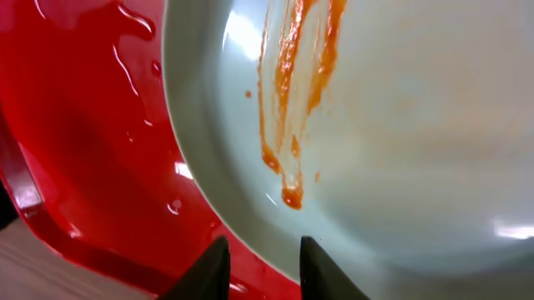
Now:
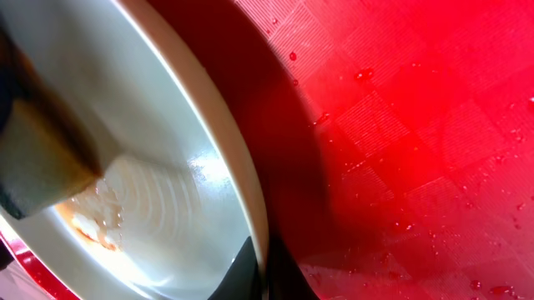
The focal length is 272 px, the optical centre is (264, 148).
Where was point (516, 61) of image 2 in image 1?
out of view
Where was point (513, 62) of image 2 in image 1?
out of view
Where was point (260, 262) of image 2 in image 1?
on the gripper
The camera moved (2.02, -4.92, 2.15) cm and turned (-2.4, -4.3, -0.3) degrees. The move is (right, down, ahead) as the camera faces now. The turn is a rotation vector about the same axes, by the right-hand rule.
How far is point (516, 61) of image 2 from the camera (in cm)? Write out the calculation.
In image 1: out of view, so can't triangulate
Depth ≈ 4.9 cm
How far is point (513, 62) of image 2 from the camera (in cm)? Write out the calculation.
In image 1: out of view, so can't triangulate
Depth ≈ 4.9 cm
